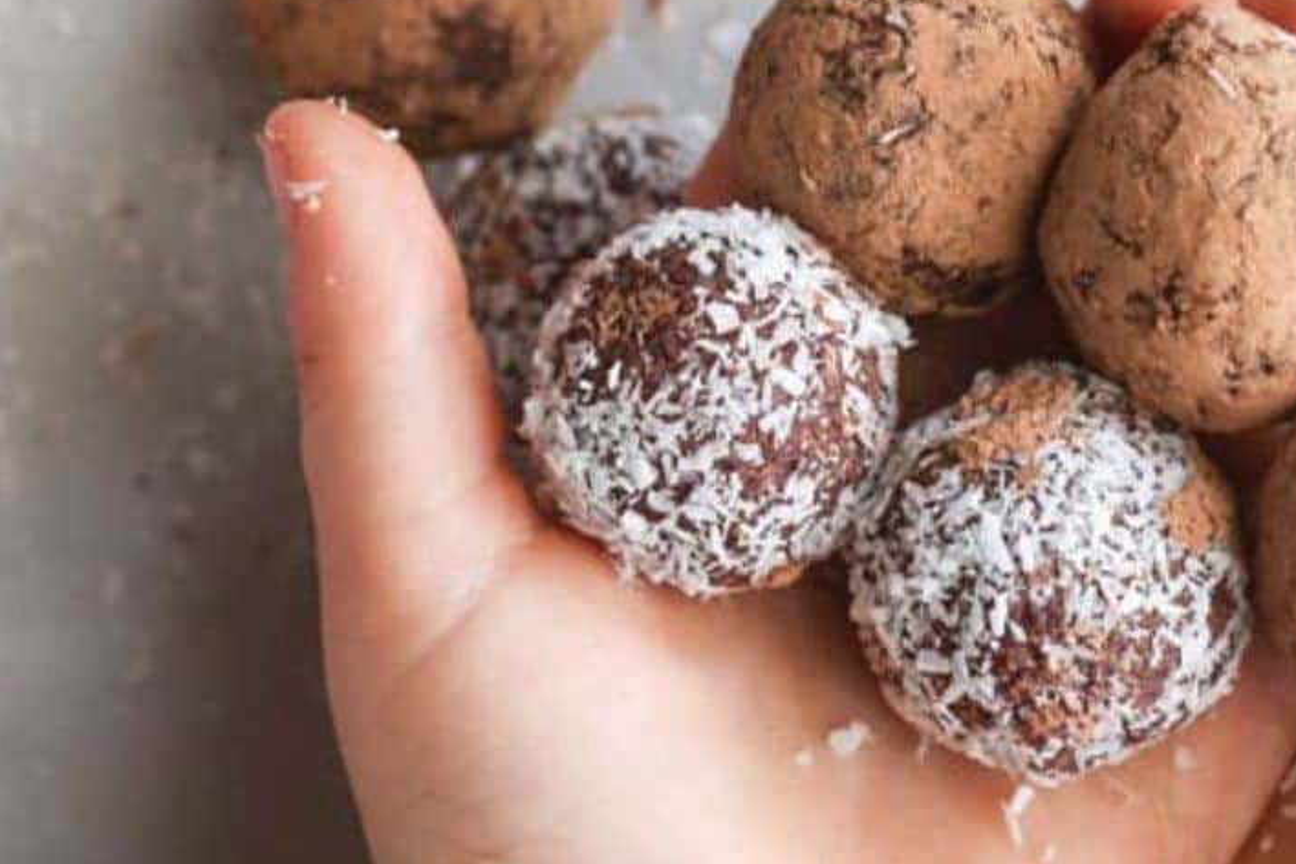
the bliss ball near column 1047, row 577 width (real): 0.027 m
